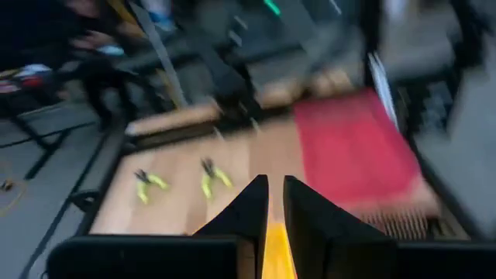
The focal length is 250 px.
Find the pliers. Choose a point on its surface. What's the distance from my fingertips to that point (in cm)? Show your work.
Where the fingertips would meet: pixel (273, 186), depth ≈ 11.0 cm
Pliers: pixel (212, 173), depth ≈ 60.0 cm
Forward = object depth − fingertip depth = 60.0 − 11.0 = 49.0 cm
Right of the fingertips ≈ -10.0 cm
Down from the fingertips ≈ 5.5 cm
Total distance = √(forward² + right² + down²) = √(49.0² + (-10.0)² + 5.5²) = 50.3 cm
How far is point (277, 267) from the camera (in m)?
0.412
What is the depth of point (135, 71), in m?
1.011
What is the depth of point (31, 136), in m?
2.618
